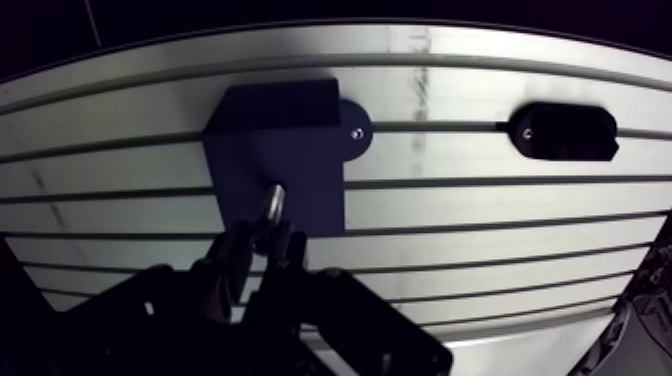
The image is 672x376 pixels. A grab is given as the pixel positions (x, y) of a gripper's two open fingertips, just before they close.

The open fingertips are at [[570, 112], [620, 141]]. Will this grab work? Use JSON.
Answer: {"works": false, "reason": "slips"}

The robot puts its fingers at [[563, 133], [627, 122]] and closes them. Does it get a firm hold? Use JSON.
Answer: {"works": false, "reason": "finger_hits_object"}

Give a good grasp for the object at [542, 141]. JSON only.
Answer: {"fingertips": [[565, 163], [573, 91]]}

